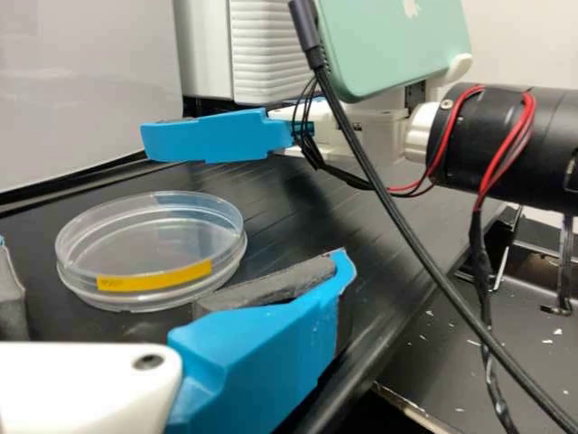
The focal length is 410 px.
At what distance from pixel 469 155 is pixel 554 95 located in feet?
0.166

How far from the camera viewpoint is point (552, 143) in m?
0.202

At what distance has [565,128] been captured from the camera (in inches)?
7.89

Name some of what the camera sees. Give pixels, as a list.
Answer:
- dish [149, 245]

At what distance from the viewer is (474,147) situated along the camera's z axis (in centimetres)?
22.4

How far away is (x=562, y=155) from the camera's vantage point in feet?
0.655

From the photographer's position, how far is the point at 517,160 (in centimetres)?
21.2

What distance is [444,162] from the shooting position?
0.776 feet

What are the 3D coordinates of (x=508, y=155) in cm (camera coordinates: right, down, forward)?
(11.4, -3.0, 21.1)

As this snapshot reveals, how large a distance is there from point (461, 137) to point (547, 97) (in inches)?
1.80

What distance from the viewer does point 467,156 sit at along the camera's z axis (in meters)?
0.227

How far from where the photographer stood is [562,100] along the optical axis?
0.209 m

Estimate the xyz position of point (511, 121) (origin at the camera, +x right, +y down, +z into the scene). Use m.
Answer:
(0.117, -0.048, 0.213)
